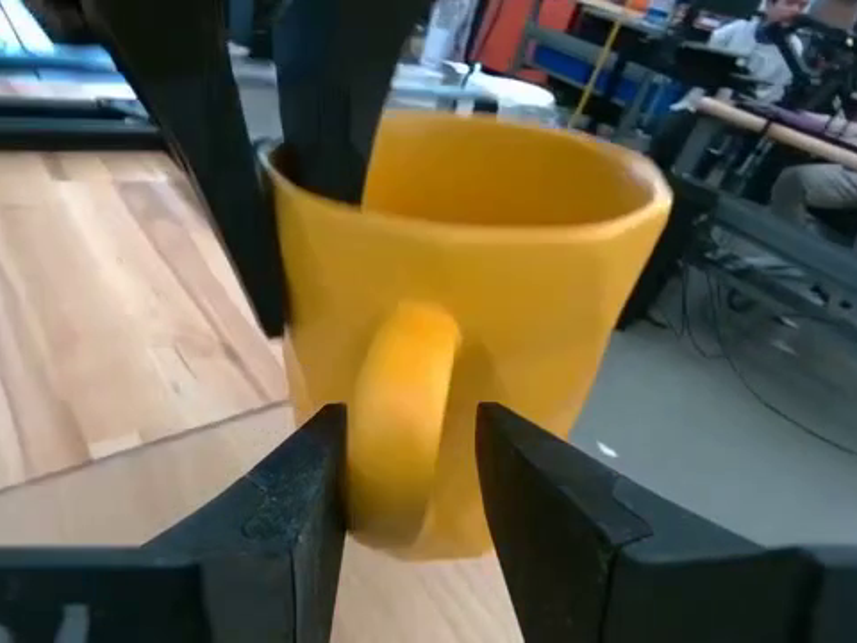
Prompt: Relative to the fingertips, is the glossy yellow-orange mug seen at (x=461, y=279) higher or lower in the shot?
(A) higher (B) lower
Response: A

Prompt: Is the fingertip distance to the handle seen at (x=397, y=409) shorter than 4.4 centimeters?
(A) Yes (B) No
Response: A

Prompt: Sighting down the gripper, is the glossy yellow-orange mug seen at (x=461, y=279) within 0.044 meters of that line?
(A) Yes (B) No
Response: A

